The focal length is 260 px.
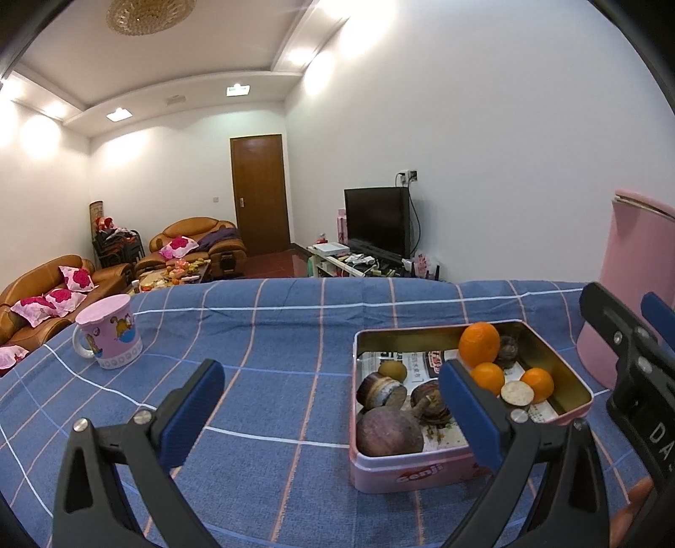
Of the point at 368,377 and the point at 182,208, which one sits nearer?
the point at 368,377

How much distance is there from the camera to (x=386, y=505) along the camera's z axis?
0.403 feet

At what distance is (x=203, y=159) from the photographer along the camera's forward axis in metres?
3.503

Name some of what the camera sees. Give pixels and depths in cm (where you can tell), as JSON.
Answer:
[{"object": "large purple fruit", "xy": [389, 432], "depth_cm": 13.5}, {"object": "pink tin", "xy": [422, 471], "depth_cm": 12.0}, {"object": "tall pink kettle", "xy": [633, 291]}, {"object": "pink cartoon mug", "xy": [110, 331], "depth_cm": 25.1}, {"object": "biggest", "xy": [479, 345], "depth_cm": 21.7}]

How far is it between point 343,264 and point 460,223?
0.889m

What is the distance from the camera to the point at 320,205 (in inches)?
121.47

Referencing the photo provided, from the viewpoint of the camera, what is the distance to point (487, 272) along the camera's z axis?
1149 millimetres

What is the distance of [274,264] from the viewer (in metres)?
3.774

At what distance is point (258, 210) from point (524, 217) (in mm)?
3988

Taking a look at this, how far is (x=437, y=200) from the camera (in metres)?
1.373

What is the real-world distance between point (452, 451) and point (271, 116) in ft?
16.026

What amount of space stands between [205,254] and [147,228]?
158.9cm

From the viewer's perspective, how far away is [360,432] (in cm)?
14.3

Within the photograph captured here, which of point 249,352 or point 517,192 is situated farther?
point 517,192

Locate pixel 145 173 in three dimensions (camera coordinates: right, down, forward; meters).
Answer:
(-3.017, -1.887, 3.115)

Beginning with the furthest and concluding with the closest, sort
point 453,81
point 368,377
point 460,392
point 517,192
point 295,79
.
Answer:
1. point 295,79
2. point 453,81
3. point 517,192
4. point 368,377
5. point 460,392

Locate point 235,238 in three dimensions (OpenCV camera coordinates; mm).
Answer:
(-1293, -680, 3341)

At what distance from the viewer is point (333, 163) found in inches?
99.96
